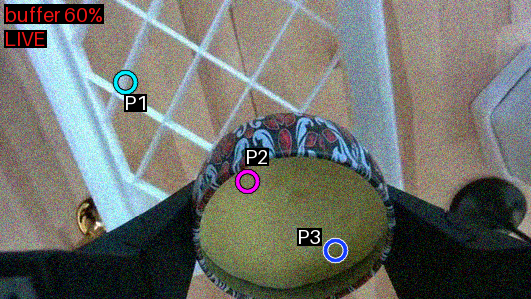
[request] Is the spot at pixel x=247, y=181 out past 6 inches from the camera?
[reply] No.
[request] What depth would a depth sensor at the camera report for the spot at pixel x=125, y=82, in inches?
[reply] The camera is separated from the spot at pixel x=125, y=82 by 10.5 inches.
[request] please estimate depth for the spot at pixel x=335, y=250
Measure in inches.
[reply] Seen from the camera, the spot at pixel x=335, y=250 lies at a depth of 3.7 inches.
